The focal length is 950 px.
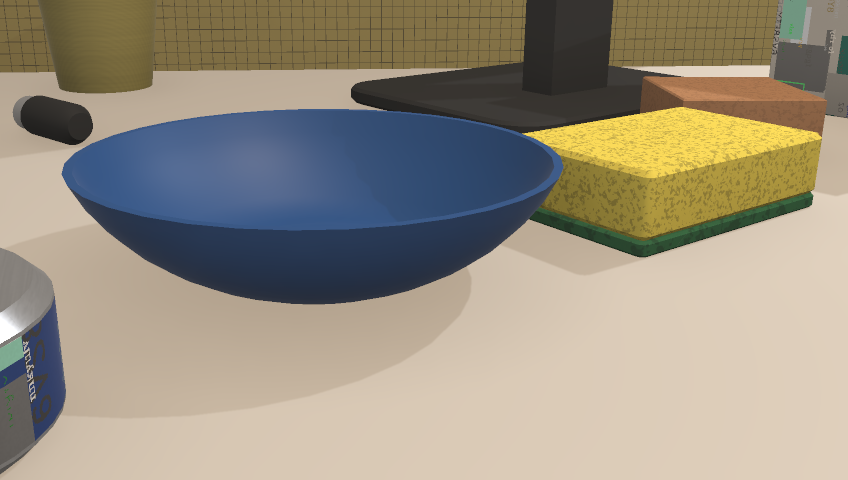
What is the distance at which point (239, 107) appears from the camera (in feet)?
1.963

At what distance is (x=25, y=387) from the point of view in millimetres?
203

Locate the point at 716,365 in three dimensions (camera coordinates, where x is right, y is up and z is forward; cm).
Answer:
(8.0, -3.4, 25.9)

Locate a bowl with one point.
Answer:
(313, 190)

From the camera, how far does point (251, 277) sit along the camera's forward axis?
26.1 centimetres

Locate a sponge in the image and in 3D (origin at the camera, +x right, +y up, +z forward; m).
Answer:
[675, 177], at (0.090, 0.022, 0.339)

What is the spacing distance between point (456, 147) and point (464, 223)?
0.392 ft

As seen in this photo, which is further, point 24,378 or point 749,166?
point 749,166

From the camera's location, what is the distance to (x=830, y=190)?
43.1 centimetres

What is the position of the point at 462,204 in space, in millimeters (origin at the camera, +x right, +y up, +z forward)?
(14, 13, 355)

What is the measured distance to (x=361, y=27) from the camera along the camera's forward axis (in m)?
1.015

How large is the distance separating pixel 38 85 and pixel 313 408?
1.692 ft

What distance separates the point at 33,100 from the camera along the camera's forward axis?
1.650ft

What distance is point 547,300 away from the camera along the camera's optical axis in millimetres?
302

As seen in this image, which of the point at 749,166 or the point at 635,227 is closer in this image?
the point at 635,227

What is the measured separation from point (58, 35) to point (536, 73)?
1.029 feet

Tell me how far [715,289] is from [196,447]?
179 millimetres

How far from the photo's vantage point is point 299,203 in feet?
1.226

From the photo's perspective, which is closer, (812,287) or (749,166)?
(812,287)
